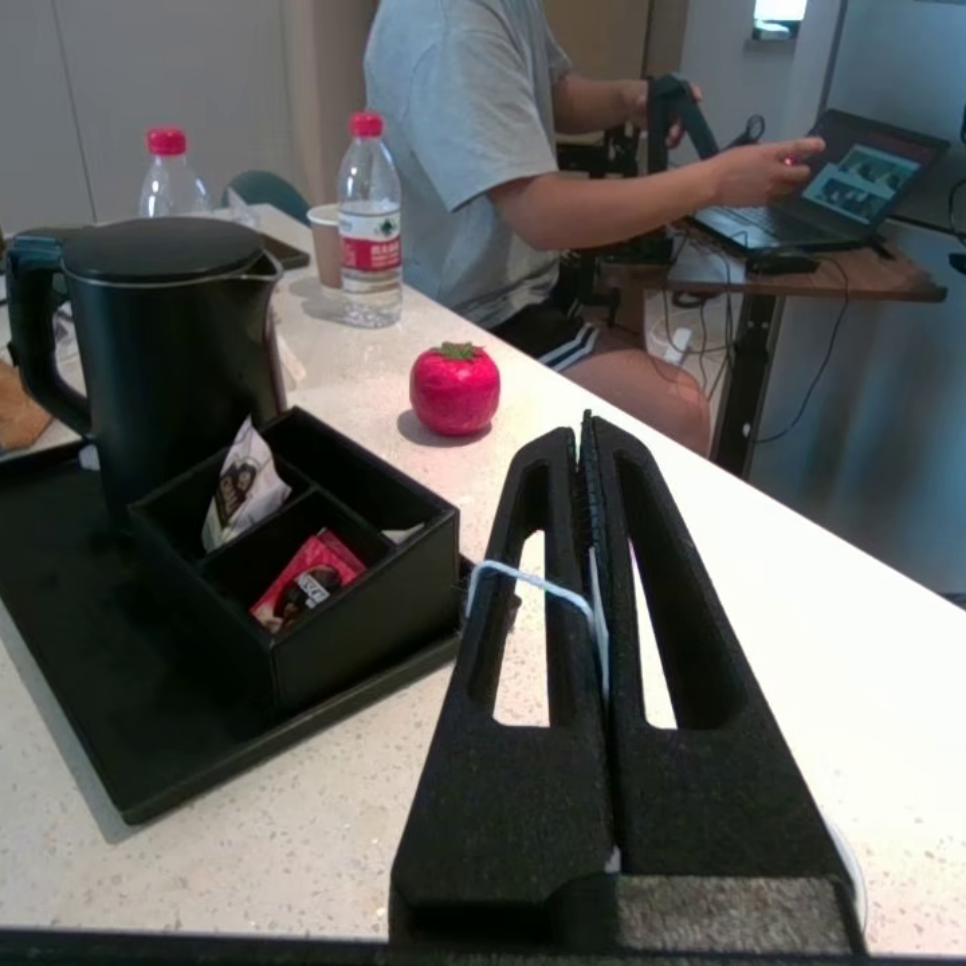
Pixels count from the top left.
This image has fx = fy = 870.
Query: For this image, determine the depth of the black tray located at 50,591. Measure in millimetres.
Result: 535 mm.
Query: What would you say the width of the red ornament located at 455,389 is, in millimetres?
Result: Something like 74 mm.
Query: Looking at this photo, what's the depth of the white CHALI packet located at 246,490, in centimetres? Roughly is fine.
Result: Around 50 cm.
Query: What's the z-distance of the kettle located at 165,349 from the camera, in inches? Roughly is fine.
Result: The depth is 20 in.
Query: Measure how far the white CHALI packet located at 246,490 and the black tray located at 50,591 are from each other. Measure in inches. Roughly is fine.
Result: Estimated: 6 in.
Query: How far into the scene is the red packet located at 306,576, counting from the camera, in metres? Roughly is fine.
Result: 0.48 m, roughly.
